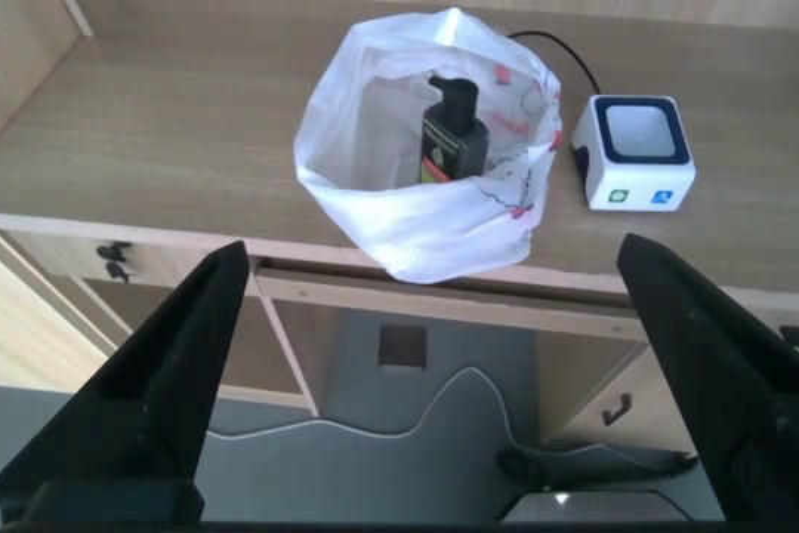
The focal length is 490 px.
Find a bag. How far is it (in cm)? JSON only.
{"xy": [440, 230], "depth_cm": 42.2}
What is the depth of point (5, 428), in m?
1.109
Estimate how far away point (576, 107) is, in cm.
61.8
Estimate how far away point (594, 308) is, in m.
0.571
